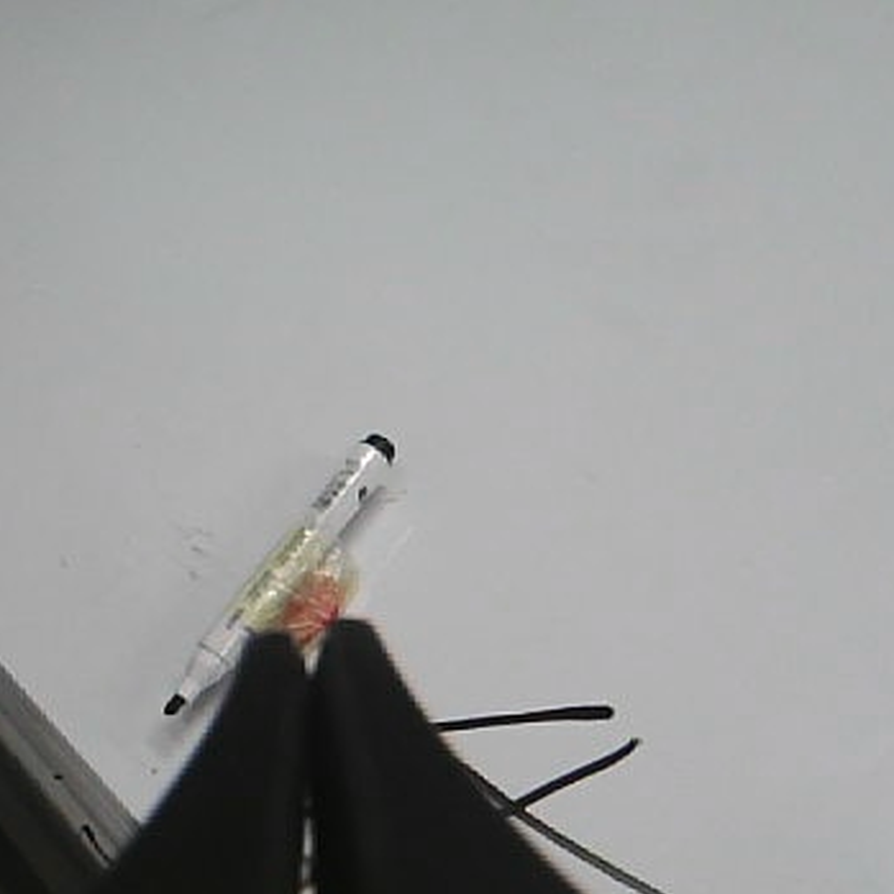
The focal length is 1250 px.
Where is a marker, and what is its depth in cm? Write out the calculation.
Location: (257, 610)
Edges: (174, 714), (387, 441)
Size in pixels = √((387 - 174)² + (714 - 441)²) = 346 px
True size ≈ 12.8 cm
Distance from the camera = focal length · true size / size in pixels = 1250 · 12.8 / 346 = 46.2 cm
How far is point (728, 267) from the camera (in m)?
0.514
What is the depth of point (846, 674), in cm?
39.3
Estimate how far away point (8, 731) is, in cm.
46.3
